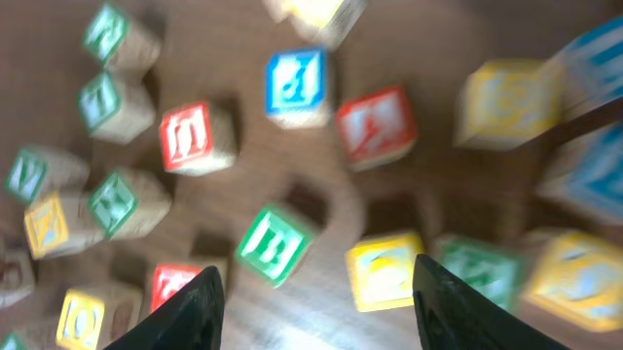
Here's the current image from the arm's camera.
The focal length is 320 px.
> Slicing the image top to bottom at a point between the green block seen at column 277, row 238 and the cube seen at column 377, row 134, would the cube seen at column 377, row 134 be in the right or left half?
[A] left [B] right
[B] right
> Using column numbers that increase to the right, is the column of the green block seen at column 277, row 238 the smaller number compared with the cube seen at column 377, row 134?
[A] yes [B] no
[A] yes
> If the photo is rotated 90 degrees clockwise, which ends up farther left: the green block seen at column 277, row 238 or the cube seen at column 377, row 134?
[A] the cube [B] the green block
[B] the green block
